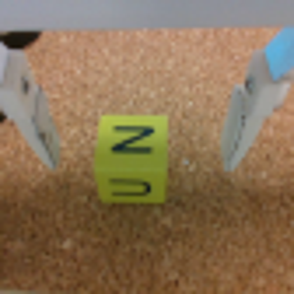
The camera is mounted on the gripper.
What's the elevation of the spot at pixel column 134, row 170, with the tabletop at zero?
Its height is 3.2 cm.
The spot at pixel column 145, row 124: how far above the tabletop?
It's 3.4 cm up.
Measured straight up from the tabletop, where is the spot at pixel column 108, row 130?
Its height is 3.4 cm.
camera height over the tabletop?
It's 17.8 cm up.
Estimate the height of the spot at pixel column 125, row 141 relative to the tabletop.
Its height is 3.4 cm.
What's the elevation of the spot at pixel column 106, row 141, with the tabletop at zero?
It's 3.4 cm up.
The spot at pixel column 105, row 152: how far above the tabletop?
Its height is 3.4 cm.
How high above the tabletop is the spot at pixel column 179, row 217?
It's 0.0 cm up.
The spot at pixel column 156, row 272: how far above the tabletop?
It's 0.0 cm up.
